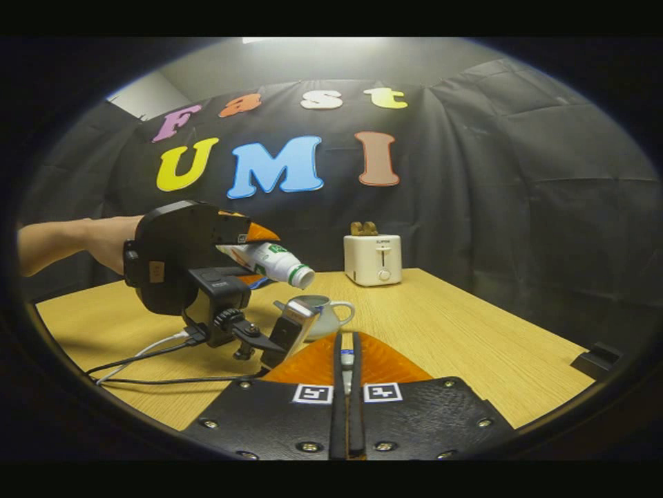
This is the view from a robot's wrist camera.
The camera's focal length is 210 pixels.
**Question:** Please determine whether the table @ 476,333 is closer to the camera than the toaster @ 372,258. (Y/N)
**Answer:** Y

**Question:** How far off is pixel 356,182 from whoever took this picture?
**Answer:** roughly 72.4 centimeters

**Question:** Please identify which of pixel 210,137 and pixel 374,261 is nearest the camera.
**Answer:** pixel 374,261

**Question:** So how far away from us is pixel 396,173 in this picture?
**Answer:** roughly 72.5 centimeters

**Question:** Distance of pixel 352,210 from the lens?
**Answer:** roughly 73.4 centimeters

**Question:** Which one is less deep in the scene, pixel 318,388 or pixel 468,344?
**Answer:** pixel 318,388

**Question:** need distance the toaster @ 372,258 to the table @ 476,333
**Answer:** roughly 34.5 centimeters

